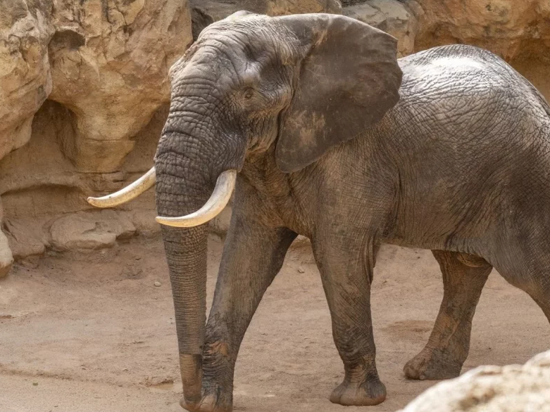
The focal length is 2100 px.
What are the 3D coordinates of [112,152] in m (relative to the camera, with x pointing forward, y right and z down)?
(19.36, -1.50, -0.49)

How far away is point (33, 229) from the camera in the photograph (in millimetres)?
19375

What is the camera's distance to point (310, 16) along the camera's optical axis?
12.4 m

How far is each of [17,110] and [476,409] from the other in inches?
532

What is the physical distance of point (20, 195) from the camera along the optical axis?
63.7 feet

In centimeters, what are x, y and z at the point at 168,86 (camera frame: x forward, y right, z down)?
(1894, -96, -108)

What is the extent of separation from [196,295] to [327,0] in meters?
8.38

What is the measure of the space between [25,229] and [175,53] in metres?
2.14

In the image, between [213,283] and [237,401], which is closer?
[237,401]

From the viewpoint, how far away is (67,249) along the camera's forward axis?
1937cm

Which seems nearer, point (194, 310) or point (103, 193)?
point (194, 310)

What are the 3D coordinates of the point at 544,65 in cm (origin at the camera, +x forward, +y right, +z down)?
(2164, 277, -145)

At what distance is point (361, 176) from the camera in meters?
12.6

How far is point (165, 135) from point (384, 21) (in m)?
9.08

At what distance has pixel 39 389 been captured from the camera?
538 inches

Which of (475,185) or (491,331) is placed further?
(491,331)

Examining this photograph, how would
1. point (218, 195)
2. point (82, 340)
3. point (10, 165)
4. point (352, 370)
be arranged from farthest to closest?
point (10, 165) → point (82, 340) → point (352, 370) → point (218, 195)

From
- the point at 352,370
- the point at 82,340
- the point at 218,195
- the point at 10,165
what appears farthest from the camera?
the point at 10,165

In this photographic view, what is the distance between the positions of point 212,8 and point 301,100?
7469 mm

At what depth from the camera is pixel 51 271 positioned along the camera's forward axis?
752 inches

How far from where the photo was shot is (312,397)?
13.9m

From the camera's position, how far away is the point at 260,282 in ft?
42.8

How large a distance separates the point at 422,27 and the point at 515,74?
23.9ft
